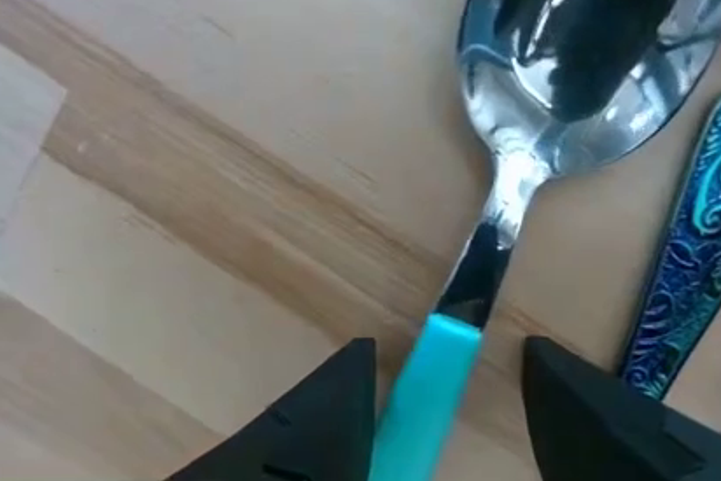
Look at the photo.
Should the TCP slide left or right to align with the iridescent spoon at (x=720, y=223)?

Right

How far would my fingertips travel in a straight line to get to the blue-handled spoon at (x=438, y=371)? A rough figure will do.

Around 1 cm

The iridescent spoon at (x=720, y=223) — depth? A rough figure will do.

Around 9 cm

